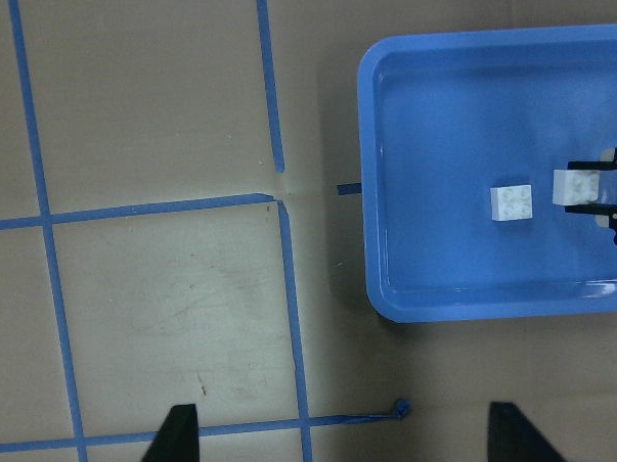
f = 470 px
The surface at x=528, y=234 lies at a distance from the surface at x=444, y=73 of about 0.181 m.
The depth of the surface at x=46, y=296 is 0.490 m.
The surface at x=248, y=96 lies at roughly 0.467 m from the camera.
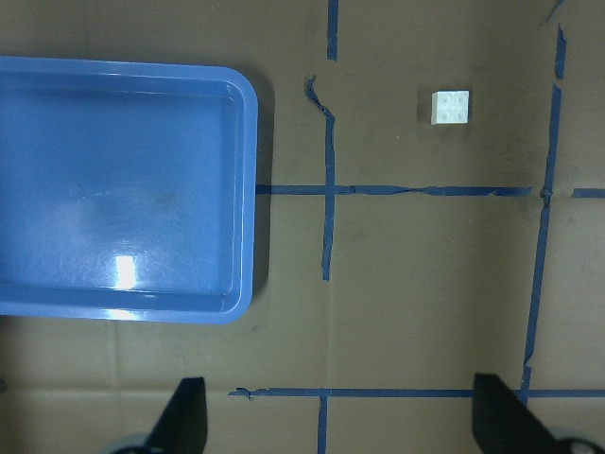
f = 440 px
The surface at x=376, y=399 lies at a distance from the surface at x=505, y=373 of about 0.154 m.
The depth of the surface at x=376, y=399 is 0.518 m.
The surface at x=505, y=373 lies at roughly 0.514 m from the camera.
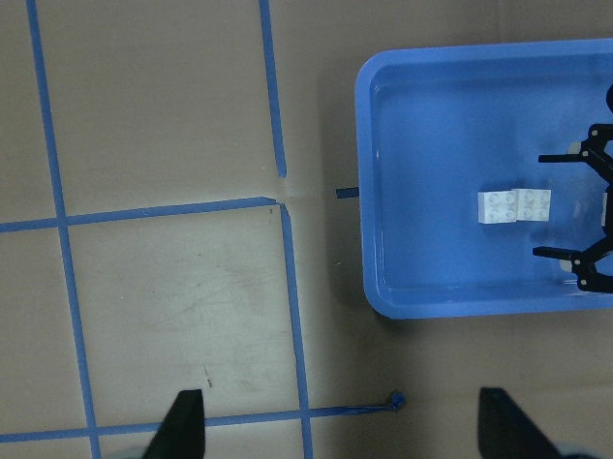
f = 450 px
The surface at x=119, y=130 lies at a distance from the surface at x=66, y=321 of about 0.219 m.
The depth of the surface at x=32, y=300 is 0.495 m.
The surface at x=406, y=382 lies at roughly 0.494 m from the camera.
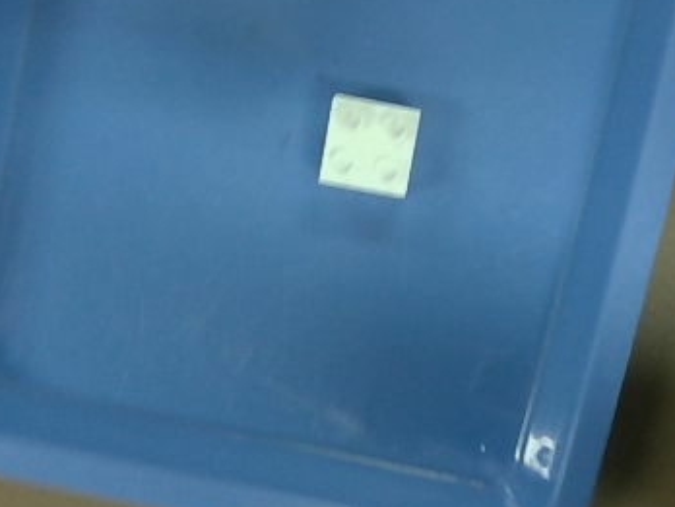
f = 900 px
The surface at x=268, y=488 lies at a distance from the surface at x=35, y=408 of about 0.093 m.
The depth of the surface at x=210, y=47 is 0.352 m.
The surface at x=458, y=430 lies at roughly 0.366 m from the camera.
